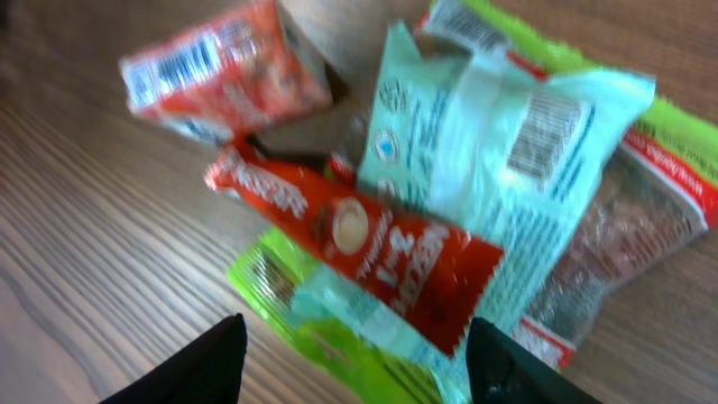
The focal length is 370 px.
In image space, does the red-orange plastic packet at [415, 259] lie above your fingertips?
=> Yes.
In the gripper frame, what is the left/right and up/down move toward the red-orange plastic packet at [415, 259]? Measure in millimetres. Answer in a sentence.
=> Lining up the fingers on the red-orange plastic packet at [415, 259] means moving them 19 mm right and 8 mm up.
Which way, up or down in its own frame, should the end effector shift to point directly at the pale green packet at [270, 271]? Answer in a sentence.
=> For pointing at the pale green packet at [270, 271], the required vertical shift in the end effector's frame is down.
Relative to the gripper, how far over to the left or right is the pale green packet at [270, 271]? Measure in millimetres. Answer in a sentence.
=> I need to move sideways to line up with the pale green packet at [270, 271], and the move is 40 mm left.
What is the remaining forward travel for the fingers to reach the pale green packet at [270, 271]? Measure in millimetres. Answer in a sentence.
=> Depth-wise, along the approach, the pale green packet at [270, 271] lies in front of the fingers by 69 mm.
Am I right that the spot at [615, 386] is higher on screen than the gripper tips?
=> No.
